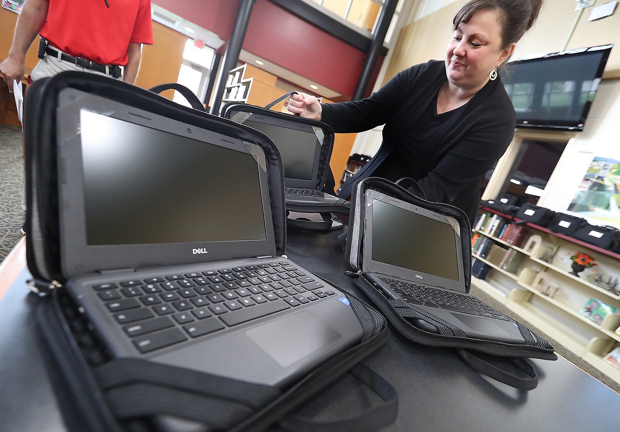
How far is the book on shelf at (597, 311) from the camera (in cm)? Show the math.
Edge pixels: (589, 299), (614, 313)
Real span ≈ 24.3 cm
Span in the image = sqrt((614 - 589)^2 + (313 - 299)^2) = 29 px
Focal length ≈ 310 px
Distance from the camera = focal length * real span / span in the image = 310 * 24.3 / 29 = 259.8 cm
